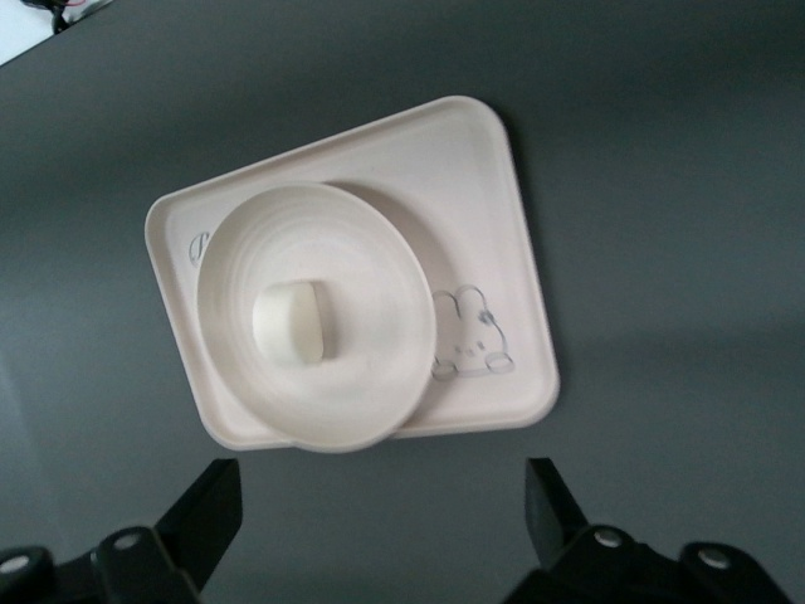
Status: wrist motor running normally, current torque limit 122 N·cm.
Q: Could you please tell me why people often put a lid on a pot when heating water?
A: A lid keeps the heat in, so the water boils sooner.
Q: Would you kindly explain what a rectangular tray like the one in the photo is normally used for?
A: It is normally used for carrying or serving food and dishes.
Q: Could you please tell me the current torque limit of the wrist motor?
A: 122 N·cm
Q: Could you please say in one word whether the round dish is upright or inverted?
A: Upright
Q: The thing at 292,322 and the tray at 484,164: which is further from the camera?
A: The thing at 292,322
Q: Let me know the depth of the plate at 366,252.
A: 34.3 centimeters
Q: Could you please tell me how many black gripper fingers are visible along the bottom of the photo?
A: Two gripper fingers
Q: Find the true width of the thing at 292,322.
A: 5.3 centimeters
Q: What distance separates the plate at 366,252 from the thing at 292,322?
A: 8.0 centimeters
